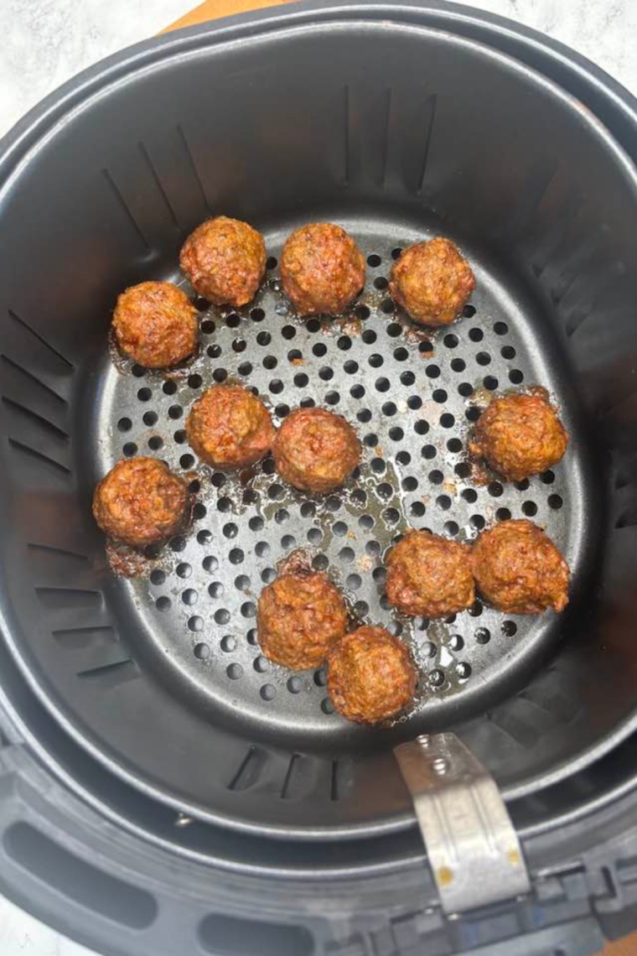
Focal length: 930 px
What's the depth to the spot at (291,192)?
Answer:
approx. 384mm
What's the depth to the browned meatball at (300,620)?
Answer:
approx. 345mm
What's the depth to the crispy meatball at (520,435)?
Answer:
approx. 353mm
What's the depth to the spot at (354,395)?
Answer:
approx. 384mm
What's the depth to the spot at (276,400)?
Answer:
approx. 384mm
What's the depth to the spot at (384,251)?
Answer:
approx. 397mm
